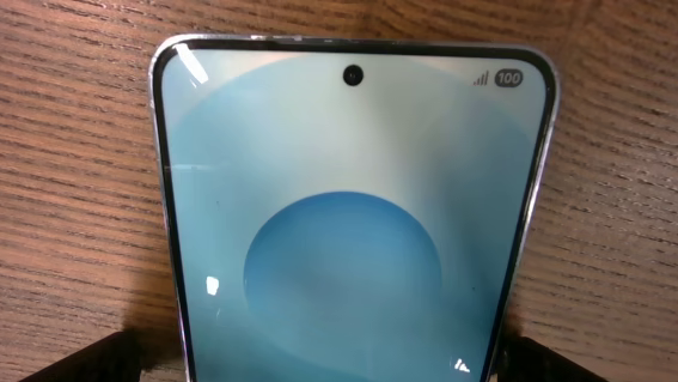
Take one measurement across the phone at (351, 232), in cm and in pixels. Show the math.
Physical size ≈ 7.6 cm
Endpoints: (168, 232), (524, 232)
Size in the image = 524 - 168 = 356 px
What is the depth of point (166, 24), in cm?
7.0
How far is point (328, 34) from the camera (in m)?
0.070
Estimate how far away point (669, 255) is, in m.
0.087
